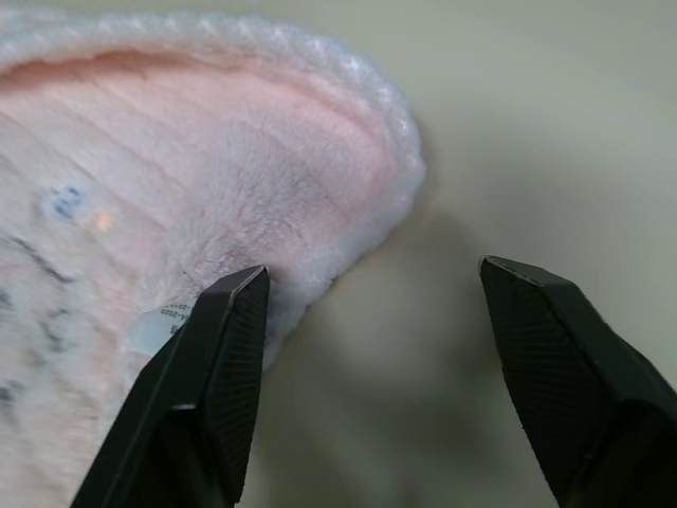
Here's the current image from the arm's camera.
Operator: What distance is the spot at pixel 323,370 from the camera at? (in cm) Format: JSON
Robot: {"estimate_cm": 9.7}
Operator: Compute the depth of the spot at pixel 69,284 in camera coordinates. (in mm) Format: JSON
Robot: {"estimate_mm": 103}
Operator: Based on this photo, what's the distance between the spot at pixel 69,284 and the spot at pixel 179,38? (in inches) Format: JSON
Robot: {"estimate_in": 3.0}
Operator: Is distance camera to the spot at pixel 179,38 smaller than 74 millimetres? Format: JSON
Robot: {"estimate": false}
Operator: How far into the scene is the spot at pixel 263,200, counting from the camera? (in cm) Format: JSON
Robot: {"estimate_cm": 10.7}
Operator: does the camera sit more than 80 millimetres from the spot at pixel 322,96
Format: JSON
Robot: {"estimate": true}
